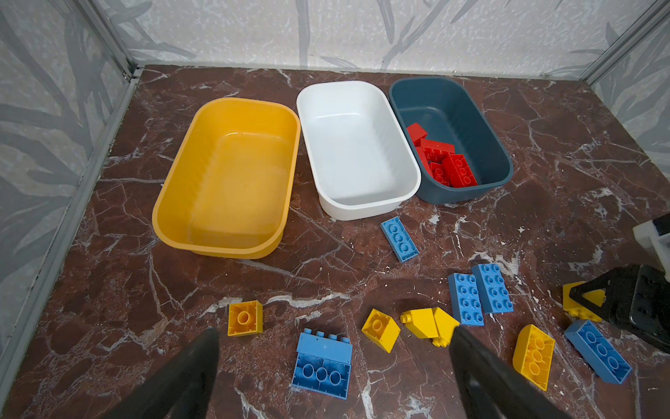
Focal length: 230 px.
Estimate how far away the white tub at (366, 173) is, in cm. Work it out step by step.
Physical size: about 16.8 cm
Edges: (309, 158), (403, 135)
Size in the image = sqrt((403 - 309)^2 + (158 - 135)^2) = 97 px
Depth = focal length * physical size / size in the image = 230 * 16.8 / 97 = 39.8 cm
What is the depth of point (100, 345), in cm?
27.9
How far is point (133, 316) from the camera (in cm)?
29.6
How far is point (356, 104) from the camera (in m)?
0.468
